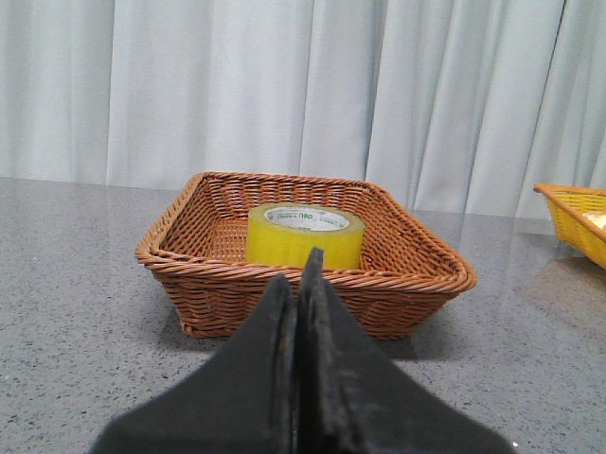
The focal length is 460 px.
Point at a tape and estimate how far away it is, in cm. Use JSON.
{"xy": [306, 235], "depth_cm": 39.0}
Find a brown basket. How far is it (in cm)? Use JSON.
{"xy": [189, 273], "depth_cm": 29.3}
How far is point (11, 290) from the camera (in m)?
0.38
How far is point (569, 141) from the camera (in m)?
0.83
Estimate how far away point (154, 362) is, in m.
0.30
